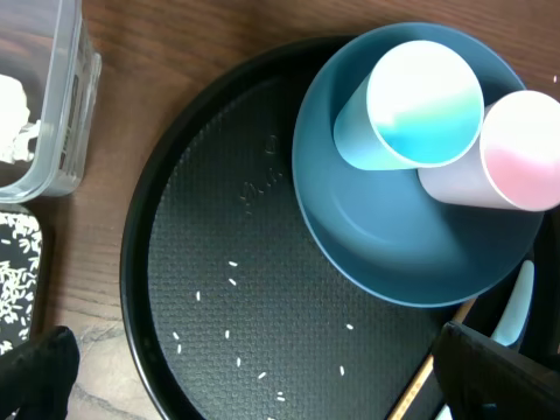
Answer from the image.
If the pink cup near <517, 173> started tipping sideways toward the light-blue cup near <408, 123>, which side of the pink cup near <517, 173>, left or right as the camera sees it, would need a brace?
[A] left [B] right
[A]
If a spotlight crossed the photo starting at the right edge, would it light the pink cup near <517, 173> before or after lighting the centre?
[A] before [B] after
[A]
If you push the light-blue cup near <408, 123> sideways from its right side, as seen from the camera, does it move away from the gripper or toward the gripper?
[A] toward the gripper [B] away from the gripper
[A]
